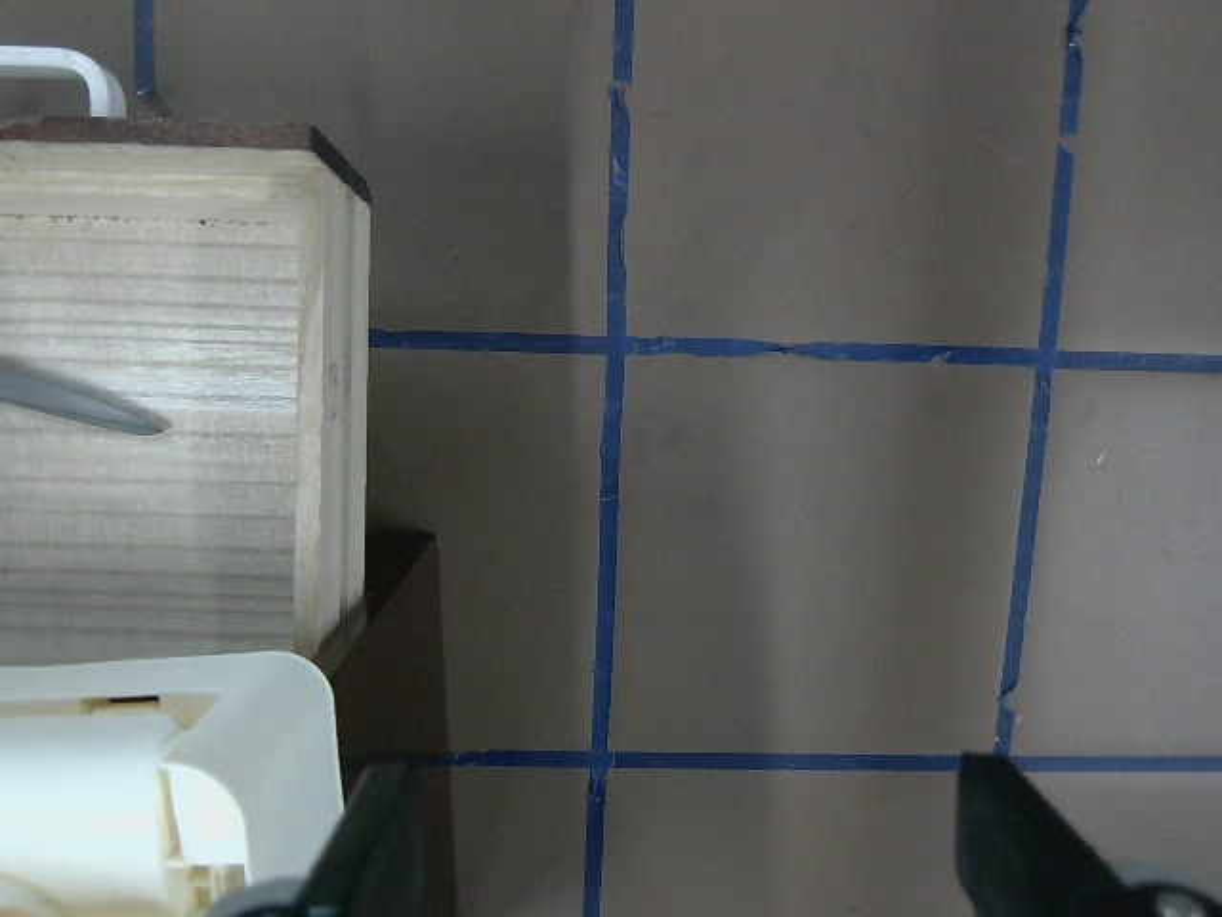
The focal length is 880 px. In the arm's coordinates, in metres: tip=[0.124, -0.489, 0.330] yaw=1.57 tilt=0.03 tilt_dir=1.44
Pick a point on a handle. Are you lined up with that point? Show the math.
Handle: at (23, 62)
Where the gripper would land: (623, 505)
Gap right in the picture ≈ -0.221 m
Gap up in the picture ≈ 0.190 m
Picture right, in the arm's axes = (cos(yaw), sin(yaw)) = (cos(1.57), sin(1.57)) = (0.001, 1.000)
Picture up, in the arm's axes = (-sin(yaw), cos(yaw)) = (-1.000, 0.001)
Move = gap right * picture right + gap up * picture up = -0.221 * (0.001, 1.000) + 0.190 * (-1.000, 0.001) = (-0.190, -0.221) m
New position = tip + move = (0.124, -0.489) + (-0.190, -0.221) = (-0.066, -0.710) m
Length of the move = sqrt((-0.190)^2 + (-0.221)^2) = 0.291 m
Lined up (within 0.02 m)? 0.291 >= 0.02, so no
